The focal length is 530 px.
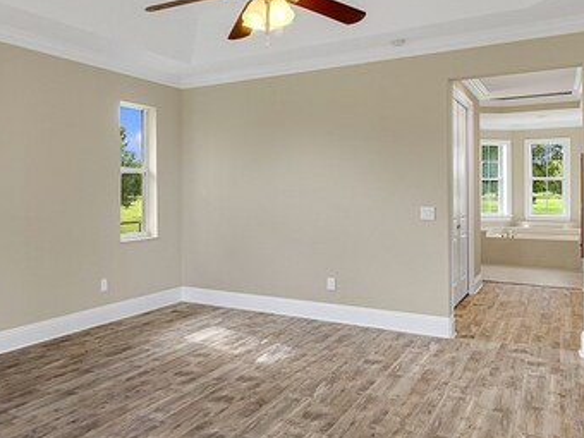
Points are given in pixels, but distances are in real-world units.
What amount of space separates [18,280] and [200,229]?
2382 millimetres

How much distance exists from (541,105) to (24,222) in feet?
27.3

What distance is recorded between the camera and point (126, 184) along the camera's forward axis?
5650mm

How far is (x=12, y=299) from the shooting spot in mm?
4209

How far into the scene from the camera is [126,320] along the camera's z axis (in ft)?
17.6

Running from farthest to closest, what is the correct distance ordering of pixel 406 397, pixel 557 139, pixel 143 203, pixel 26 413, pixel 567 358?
pixel 557 139 > pixel 143 203 > pixel 567 358 > pixel 406 397 > pixel 26 413

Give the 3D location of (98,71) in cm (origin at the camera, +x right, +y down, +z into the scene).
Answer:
(-195, -149, 499)

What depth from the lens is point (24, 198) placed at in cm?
429

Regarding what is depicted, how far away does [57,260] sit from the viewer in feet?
15.2

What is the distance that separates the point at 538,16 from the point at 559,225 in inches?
307

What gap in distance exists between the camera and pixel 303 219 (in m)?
5.72

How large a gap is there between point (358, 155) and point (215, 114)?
1769mm

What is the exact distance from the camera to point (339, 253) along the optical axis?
18.3ft

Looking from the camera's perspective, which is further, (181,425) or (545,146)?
(545,146)

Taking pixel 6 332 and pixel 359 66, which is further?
pixel 359 66

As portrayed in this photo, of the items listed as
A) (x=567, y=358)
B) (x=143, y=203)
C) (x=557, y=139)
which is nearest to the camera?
(x=567, y=358)

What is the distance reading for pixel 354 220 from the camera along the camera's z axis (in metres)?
5.49

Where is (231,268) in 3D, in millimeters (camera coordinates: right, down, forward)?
(-732, 566, 6110)

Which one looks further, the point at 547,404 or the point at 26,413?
the point at 547,404

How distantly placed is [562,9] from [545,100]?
212 inches

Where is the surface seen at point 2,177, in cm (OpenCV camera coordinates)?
(-243, -34, 407)

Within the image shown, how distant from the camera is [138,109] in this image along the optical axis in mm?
5781

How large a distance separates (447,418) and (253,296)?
2906mm
